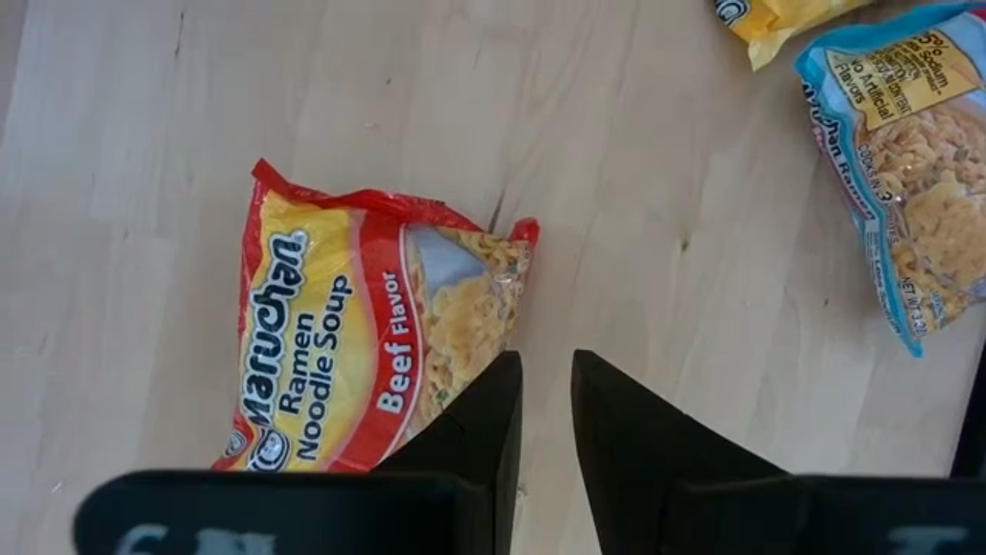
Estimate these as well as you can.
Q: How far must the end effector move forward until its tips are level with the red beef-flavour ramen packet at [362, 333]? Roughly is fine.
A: Close to 7cm.
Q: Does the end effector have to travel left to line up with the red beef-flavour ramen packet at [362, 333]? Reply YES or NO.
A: YES
